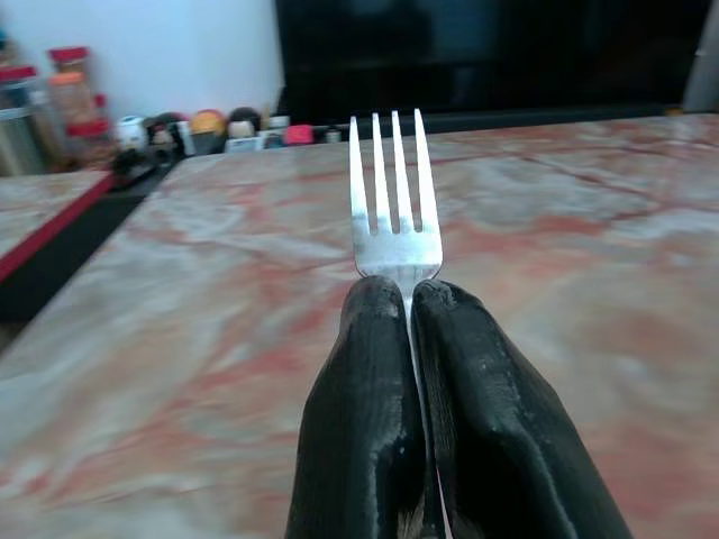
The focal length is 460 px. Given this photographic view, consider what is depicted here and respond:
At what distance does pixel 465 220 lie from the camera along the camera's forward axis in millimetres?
414

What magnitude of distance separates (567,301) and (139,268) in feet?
1.10

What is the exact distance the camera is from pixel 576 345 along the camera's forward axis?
0.857 feet

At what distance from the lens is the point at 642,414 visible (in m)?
0.22

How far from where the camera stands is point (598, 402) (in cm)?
22.6

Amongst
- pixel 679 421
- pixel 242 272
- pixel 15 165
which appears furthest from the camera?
pixel 15 165

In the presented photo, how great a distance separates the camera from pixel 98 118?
104.8 cm

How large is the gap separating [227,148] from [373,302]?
0.91m

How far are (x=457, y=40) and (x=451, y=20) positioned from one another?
4.4 cm

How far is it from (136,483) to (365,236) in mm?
170

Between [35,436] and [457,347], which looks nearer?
[457,347]

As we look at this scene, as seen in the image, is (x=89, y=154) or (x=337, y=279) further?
(x=89, y=154)

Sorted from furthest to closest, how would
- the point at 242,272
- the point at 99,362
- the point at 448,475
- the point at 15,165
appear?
the point at 15,165 > the point at 242,272 > the point at 99,362 > the point at 448,475

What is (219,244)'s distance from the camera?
410 millimetres

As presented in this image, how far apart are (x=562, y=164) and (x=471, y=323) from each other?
52.7 centimetres

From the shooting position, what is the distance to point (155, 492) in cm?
20.1

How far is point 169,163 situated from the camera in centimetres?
108.2

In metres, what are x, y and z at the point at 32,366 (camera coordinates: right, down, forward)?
(-0.205, 0.064, 0.281)

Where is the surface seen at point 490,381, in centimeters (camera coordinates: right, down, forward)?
(1.8, 1.6, 6.2)

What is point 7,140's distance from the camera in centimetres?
90.9

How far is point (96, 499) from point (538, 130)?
0.75 m

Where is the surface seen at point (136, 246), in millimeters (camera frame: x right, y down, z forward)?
(-210, -16, 421)

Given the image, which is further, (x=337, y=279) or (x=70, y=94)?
(x=70, y=94)
